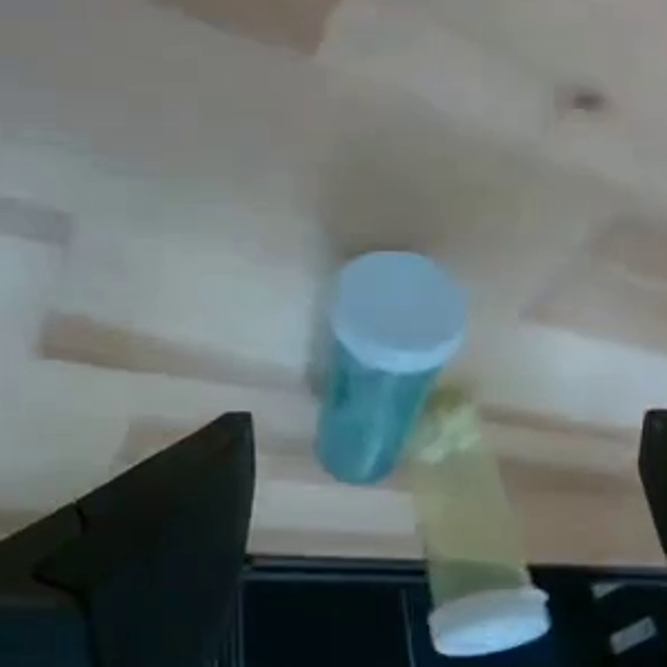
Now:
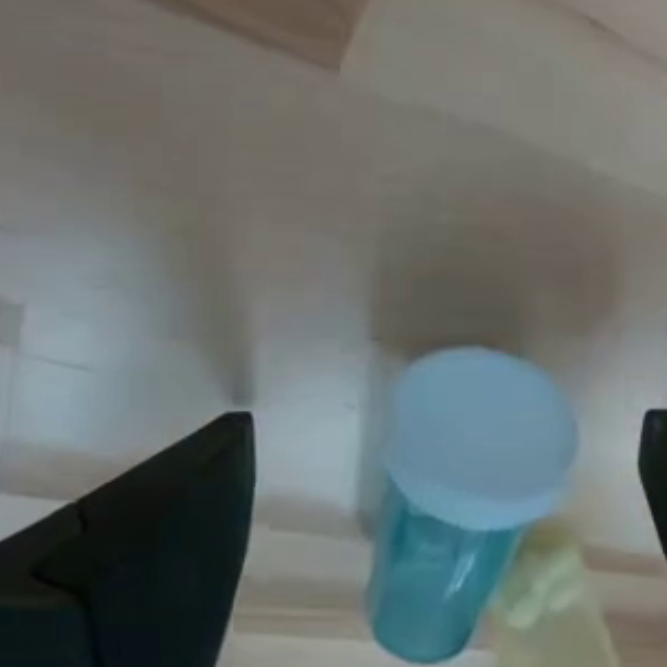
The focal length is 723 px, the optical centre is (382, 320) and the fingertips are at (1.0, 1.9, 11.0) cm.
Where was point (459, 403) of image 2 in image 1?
[382, 288]
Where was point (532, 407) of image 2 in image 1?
[433, 292]
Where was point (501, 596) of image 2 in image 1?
[418, 440]
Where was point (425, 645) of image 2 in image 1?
[363, 469]
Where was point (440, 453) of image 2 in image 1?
[369, 321]
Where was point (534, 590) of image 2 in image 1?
[443, 435]
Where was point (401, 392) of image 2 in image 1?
[342, 282]
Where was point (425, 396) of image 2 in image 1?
[358, 284]
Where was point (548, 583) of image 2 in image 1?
[453, 430]
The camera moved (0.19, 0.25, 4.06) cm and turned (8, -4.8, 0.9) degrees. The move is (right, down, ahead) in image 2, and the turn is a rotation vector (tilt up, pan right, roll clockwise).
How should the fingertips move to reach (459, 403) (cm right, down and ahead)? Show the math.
In image 1: (382, 288)
Lens distortion: small, but the shift is too small to rely on once the turn is undone
Estimated depth ≈ 9.9 cm
Right of the camera = (x - centre x) × depth / focal length = (459 - 382) × 9.9 / 723 = 1.1 cm
Down from the camera = (y - centre y) × depth / focal length = (403 - 320) × 9.9 / 723 = 1.1 cm
From the fingertips = (right, down, depth) - fingertips = (1.1, 1.1, 9.9) - (1.0, 1.9, 11.0) = (0.1, -0.8, -1.1) cm
Between the fingers? maybe
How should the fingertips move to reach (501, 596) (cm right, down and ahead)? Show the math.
In image 1: (418, 440)
Lens distortion: small
Without the rotation = (418, 440) rotated by (-8, 4.8, -0.9) degrees = (484, 547)
Shift in y = 547 - 596 = -49 px
Pixels from centre = 547 - 320 = 227 px
Depth = (focal length × move down - pixels from centre × move ahead) / shift = (723 × 0.25 - 227 × 4.06) / (-49) = (180.75 - 921.62) / (-49) = -740.87 / (-49) = 15.1 cm
Right of the camera = (x - centre x) × depth / focal length = (501 - 382) × 15.1 / 723 = 2.5 cm
Down from the camera = (y - centre y) × depth / focal length = (596 - 320) × 15.1 / 723 = 5.8 cm
From the fingertips = (right, down, depth) - fingertips = (2.5, 5.8, 15.1) - (1.0, 1.9, 11.0) = (1.5, 3.9, 4.1) cm
Between the fingers? no
